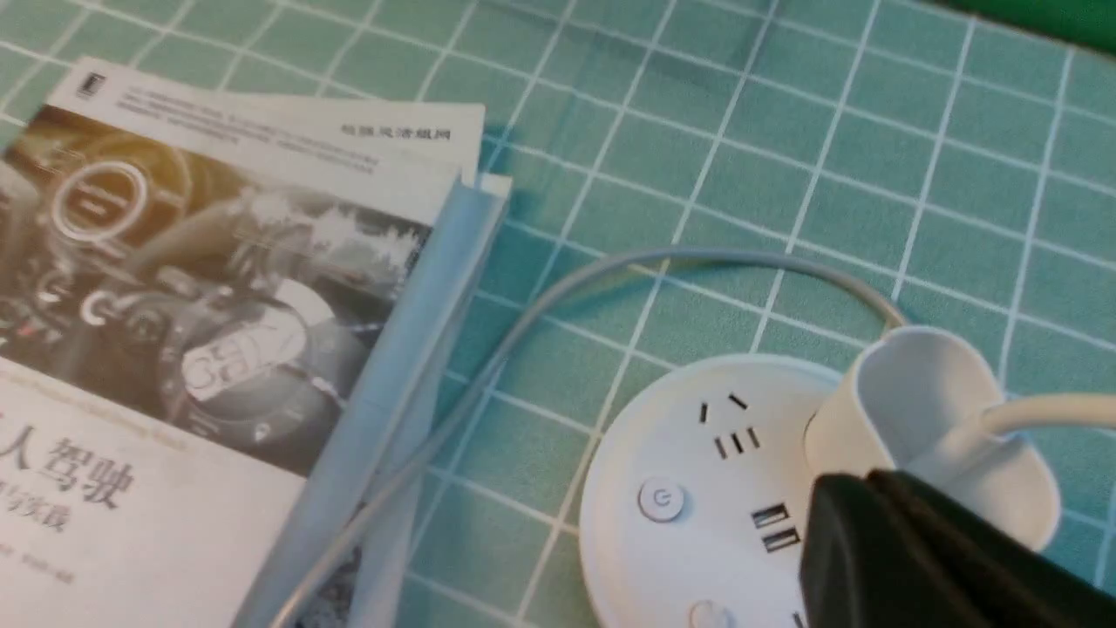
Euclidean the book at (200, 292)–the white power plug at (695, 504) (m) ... 0.199
